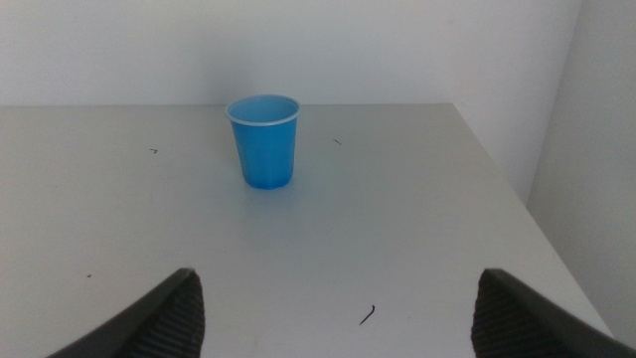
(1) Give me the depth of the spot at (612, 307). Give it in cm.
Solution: 52.6 cm
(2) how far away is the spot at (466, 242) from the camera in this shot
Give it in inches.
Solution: 15.6 in
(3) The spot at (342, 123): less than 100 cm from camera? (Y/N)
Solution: Y
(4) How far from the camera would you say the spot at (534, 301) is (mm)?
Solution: 95 mm
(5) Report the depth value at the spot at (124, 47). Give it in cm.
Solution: 59.5 cm
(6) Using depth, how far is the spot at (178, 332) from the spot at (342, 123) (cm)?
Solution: 51.5 cm
